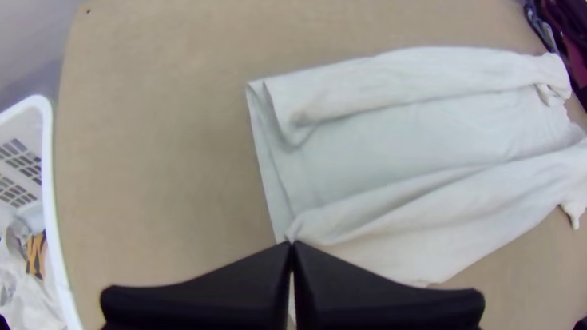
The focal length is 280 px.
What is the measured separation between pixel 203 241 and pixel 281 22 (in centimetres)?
23.1

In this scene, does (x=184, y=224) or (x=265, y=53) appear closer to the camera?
(x=184, y=224)

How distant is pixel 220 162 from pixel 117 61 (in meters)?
0.164

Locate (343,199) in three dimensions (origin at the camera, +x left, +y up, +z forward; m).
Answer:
(-0.041, -0.028, 0.224)

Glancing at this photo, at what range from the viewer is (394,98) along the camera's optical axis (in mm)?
258

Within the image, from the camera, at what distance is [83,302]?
165 mm

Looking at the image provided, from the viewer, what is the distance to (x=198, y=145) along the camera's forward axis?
220 millimetres

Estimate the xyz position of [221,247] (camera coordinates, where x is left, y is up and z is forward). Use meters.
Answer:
(0.056, -0.063, 0.201)

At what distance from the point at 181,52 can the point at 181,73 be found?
0.090ft

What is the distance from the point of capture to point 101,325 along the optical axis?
163 millimetres

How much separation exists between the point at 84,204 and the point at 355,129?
256 mm

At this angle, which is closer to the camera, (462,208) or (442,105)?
(462,208)

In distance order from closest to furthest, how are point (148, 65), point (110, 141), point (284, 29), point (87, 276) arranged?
point (87, 276) → point (110, 141) → point (148, 65) → point (284, 29)

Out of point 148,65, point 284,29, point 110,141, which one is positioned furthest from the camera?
point 284,29

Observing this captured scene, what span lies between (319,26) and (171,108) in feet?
0.583

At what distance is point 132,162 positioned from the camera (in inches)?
8.14

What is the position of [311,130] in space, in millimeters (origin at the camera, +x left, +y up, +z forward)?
(-15, 30, 238)

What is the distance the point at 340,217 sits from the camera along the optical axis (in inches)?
8.33

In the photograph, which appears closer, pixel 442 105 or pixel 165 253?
pixel 165 253

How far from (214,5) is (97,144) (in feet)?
0.636

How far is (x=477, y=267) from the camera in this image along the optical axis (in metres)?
0.229

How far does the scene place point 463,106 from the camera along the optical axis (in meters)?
0.281

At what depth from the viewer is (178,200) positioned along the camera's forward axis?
0.206 metres
